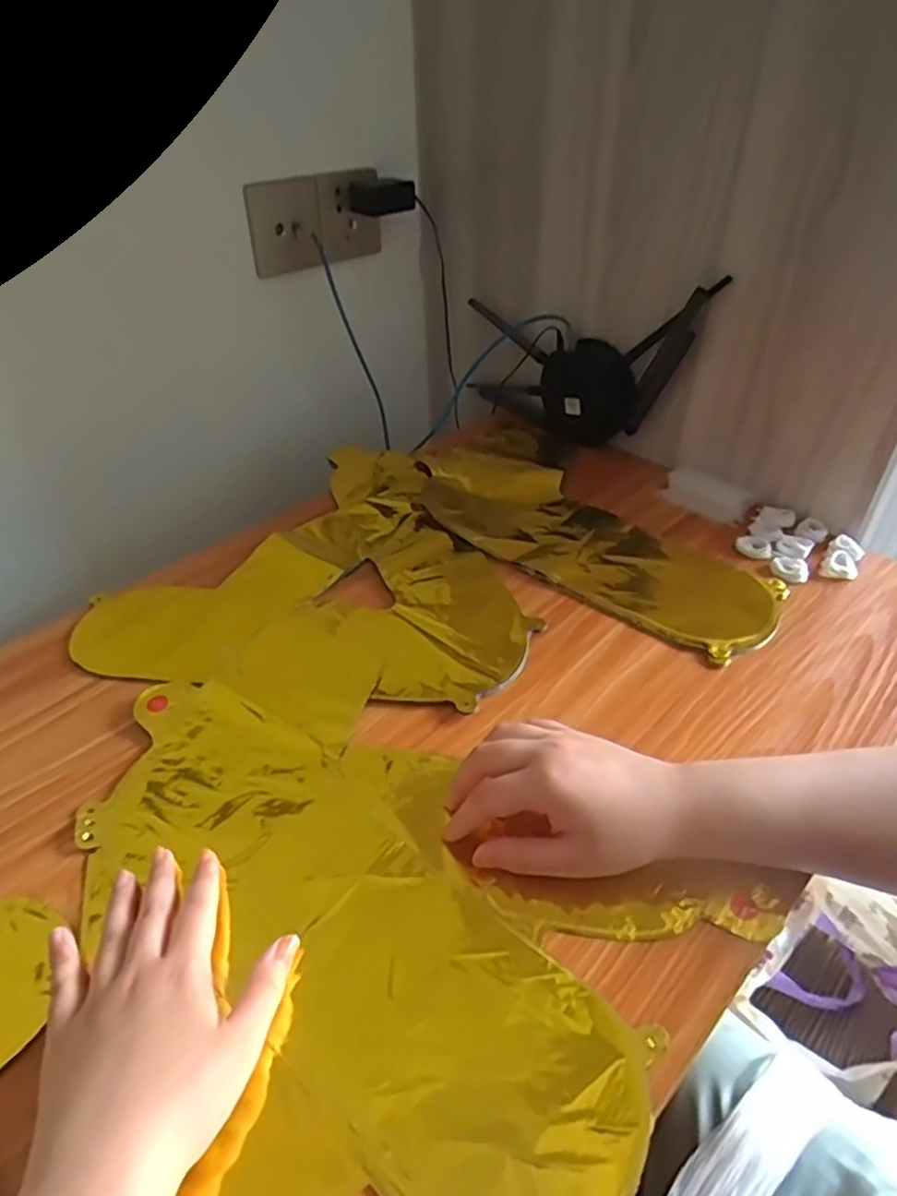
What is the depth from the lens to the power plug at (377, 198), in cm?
78.1
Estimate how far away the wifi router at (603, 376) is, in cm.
76.9
